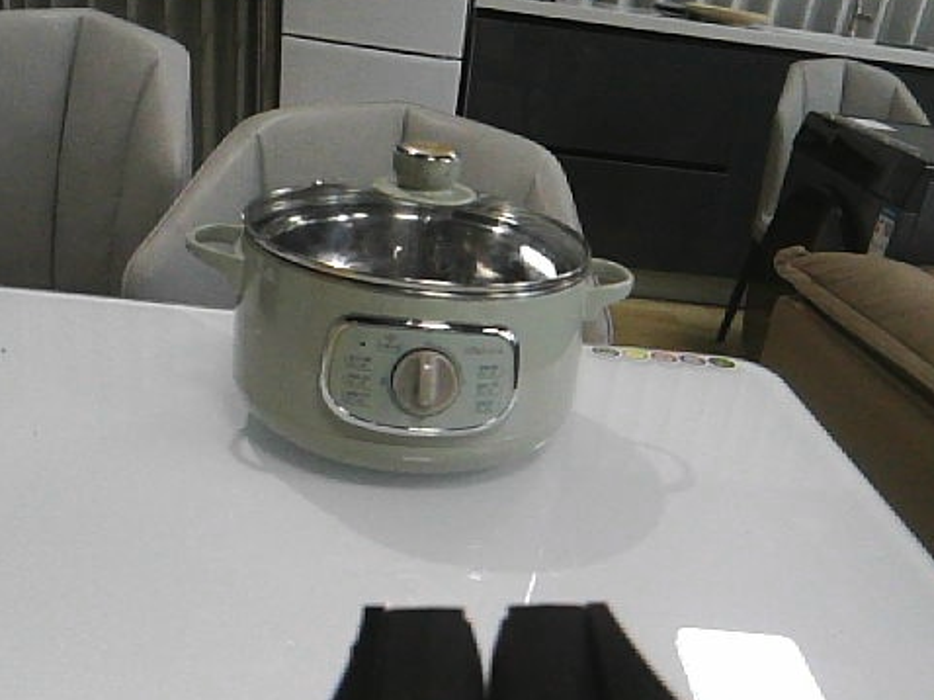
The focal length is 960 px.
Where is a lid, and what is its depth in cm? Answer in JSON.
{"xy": [479, 249], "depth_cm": 61.5}
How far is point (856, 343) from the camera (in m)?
1.49
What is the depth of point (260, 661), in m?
0.47
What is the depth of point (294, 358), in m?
0.59
